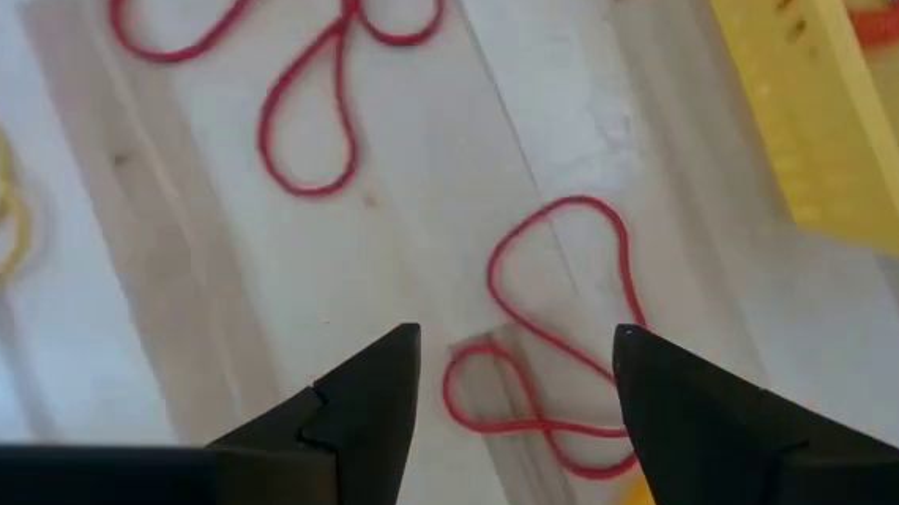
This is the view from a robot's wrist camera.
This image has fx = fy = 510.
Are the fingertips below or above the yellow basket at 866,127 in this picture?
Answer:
Below
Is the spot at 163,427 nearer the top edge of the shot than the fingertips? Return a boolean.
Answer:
False
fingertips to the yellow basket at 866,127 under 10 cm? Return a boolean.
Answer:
True
